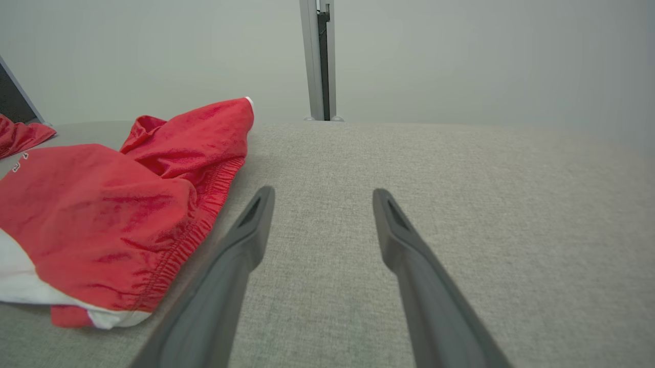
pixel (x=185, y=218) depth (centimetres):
15.2
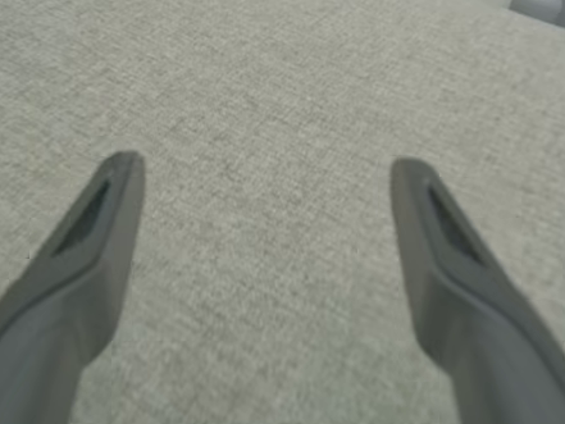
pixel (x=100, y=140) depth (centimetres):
15.8
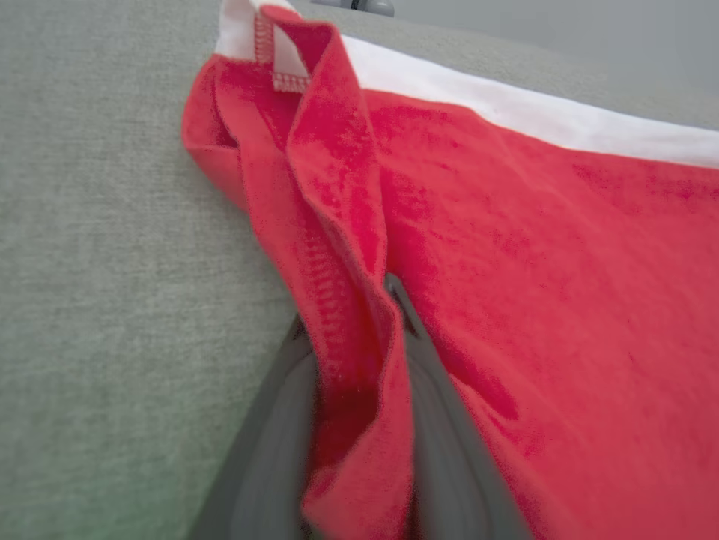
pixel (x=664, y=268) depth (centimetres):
13.1
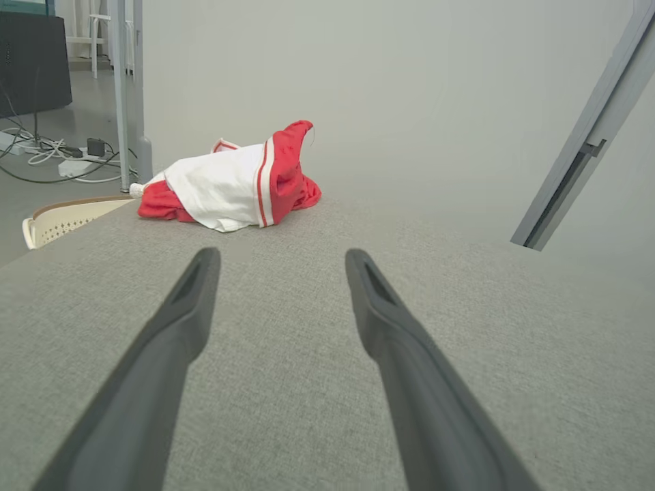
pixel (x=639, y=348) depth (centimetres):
31.3
